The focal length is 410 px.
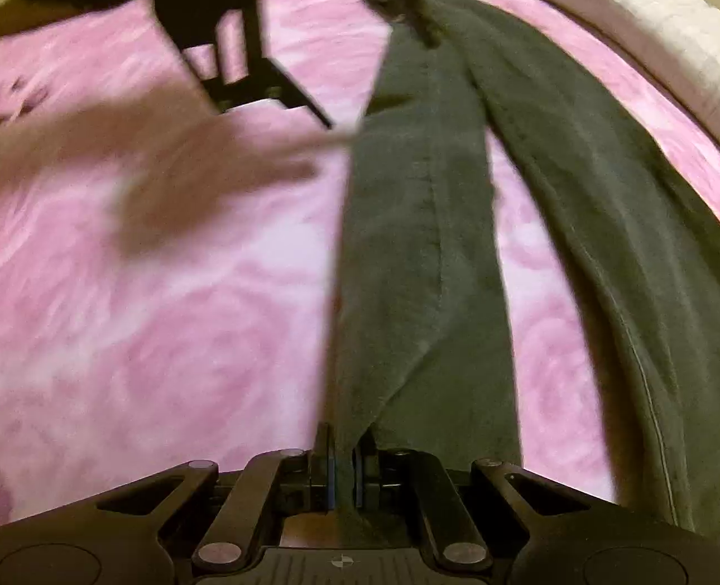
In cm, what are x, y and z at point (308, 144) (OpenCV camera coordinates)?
(-2.7, -8.4, 22.6)

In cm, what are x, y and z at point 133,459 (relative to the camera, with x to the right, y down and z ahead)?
(-8.9, 6.4, 13.9)

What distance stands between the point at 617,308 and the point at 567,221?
53 mm

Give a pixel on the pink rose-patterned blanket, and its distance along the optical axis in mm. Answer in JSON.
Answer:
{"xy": [119, 337], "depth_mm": 161}

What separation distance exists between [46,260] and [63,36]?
0.966 ft

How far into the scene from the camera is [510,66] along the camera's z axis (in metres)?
0.260

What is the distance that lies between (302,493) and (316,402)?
0.076 meters

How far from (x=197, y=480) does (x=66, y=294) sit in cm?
14.8

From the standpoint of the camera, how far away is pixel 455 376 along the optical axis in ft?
0.490

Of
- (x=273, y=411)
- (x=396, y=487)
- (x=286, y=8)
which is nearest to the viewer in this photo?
(x=396, y=487)

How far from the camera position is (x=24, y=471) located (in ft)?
0.417

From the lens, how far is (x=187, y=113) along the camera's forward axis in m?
0.229

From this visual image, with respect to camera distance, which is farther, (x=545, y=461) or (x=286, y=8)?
(x=286, y=8)

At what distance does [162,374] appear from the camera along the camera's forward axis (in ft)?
0.515

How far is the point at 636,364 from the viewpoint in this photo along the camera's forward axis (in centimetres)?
16.1

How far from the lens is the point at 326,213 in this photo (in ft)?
0.673

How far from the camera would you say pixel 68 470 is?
0.132 meters

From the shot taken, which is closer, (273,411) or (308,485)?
(308,485)
